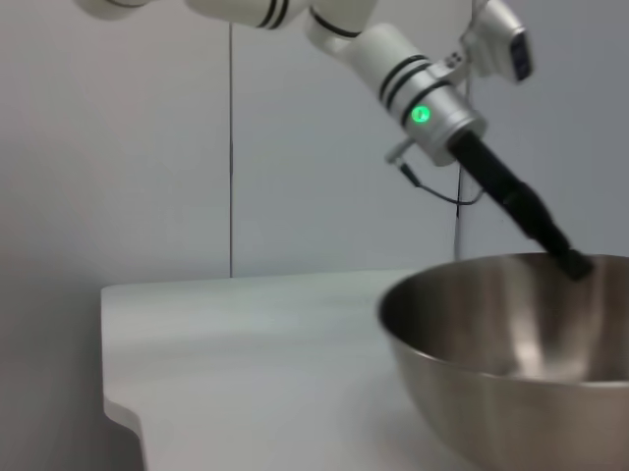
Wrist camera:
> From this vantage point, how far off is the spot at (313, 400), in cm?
~49.2 cm.
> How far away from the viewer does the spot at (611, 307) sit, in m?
~0.493 m.
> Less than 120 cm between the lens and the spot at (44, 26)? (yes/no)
Yes.
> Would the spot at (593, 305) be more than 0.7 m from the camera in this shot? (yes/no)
No.
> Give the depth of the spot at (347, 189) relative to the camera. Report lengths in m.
~0.970 m.
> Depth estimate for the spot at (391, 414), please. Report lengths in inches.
~18.6 in.
